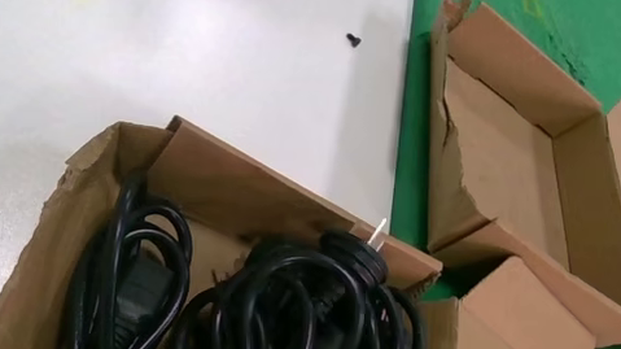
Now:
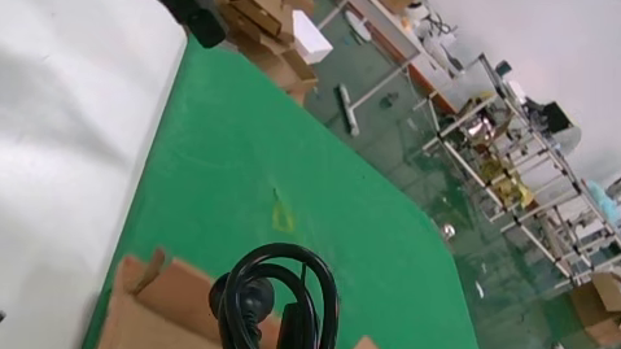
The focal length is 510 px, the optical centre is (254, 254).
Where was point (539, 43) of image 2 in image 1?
out of view
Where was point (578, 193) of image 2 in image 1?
out of view
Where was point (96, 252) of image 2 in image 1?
[401, 9]
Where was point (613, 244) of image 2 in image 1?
out of view
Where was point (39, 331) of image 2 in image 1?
[379, 58]
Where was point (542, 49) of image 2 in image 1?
out of view
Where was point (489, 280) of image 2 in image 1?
out of view
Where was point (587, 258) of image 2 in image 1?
out of view
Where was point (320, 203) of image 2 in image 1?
out of view
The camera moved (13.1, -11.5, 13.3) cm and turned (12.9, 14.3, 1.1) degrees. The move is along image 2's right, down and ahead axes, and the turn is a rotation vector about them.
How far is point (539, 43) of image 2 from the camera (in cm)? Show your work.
Match in image 1: out of view, so can't triangulate
Depth by eye ≈ 464.8 cm
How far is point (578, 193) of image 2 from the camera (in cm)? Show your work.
Match in image 1: out of view, so can't triangulate
Depth by eye ≈ 417.6 cm
